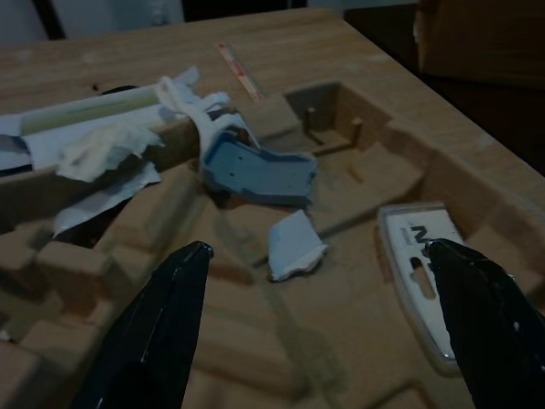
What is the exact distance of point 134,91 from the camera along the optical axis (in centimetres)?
30.8

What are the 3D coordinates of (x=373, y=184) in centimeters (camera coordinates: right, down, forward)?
(7.3, -1.4, 26.7)

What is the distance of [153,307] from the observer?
7.4 cm

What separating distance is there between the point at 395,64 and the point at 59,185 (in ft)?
1.256

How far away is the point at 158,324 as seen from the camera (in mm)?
71

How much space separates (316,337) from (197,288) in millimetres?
108

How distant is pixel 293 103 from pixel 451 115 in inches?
6.36

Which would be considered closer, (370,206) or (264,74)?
(370,206)

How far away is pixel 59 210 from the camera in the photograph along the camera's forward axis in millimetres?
241

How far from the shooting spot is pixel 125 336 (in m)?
0.069

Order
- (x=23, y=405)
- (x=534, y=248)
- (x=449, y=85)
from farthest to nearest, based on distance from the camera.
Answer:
(x=449, y=85) → (x=534, y=248) → (x=23, y=405)

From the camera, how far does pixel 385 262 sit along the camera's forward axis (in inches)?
8.78

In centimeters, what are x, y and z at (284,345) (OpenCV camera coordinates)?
(0.6, 6.7, 17.8)

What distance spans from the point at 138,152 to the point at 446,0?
34.9cm

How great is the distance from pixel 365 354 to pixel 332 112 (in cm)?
22.0

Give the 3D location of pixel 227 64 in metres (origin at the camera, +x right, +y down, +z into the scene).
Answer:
(-0.054, -0.170, 0.453)

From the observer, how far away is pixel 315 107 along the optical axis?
32.5 centimetres

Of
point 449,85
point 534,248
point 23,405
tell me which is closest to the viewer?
point 23,405

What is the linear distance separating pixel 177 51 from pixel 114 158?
304 millimetres

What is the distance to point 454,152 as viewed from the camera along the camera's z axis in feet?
0.818

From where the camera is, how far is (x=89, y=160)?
0.771 ft

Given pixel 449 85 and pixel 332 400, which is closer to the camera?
pixel 332 400

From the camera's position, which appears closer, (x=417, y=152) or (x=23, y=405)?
(x=23, y=405)
